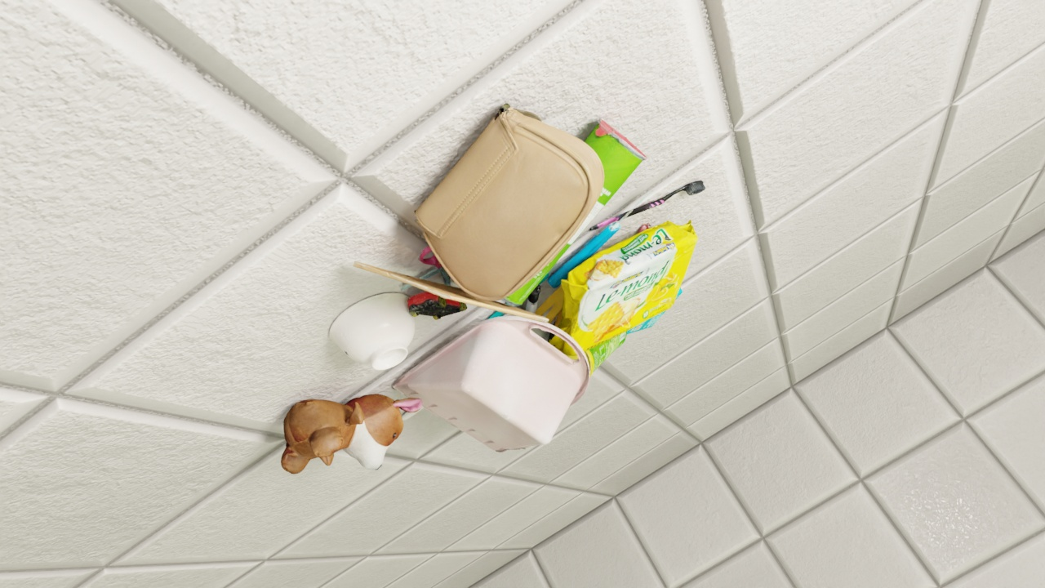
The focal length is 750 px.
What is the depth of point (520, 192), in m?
0.760
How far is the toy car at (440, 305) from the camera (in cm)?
100.4
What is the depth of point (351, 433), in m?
1.050
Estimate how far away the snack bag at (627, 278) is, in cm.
111.4
